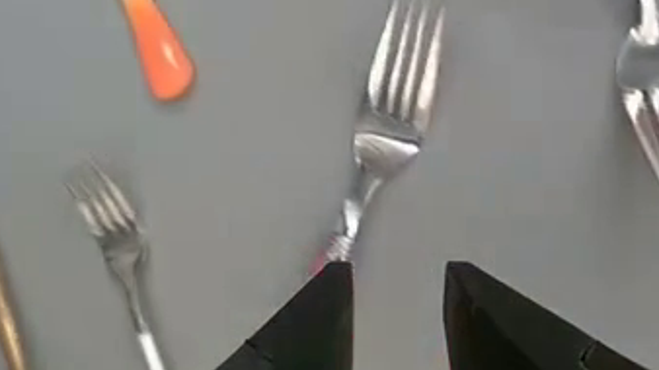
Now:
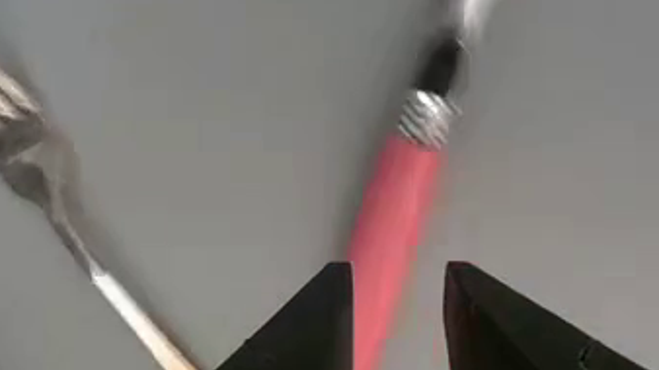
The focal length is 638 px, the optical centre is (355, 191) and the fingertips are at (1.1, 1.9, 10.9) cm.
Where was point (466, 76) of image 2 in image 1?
[367, 230]
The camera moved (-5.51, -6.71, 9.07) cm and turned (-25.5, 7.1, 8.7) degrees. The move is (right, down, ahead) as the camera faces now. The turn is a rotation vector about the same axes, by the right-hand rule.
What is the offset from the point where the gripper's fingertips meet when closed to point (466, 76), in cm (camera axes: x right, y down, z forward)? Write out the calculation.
In image 1: (367, 230)
Lens distortion: small
Without the rotation = (367, 230) rotated by (25.5, -7.1, -8.7) degrees = (268, -63)
Shift in x = 268 - 466 = -198 px
Pixels from centre = 268 - 355 = -87 px
Depth = (focal length * move right - pixels from centre * move ahead) / shift = (638 * (-5.51) - (-87) * 9.07) / (-198) = (-3515.38 - (-789.09)) / (-198) = -2726.29 / (-198) = 13.8 cm
Right of the camera = (x - centre x) * depth / focal length = (466 - 355) * 13.8 / 638 = 2.4 cm
Down from the camera = (y - centre y) * depth / focal length = (76 - 191) * 13.8 / 638 = -2.5 cm
Offset = (right, down, depth) - fingertips = (2.4, -2.5, 13.8) - (1.1, 1.9, 10.9) = (1.3, -4.4, 2.9) cm
If I closed now, would that point be between the fingertips? no
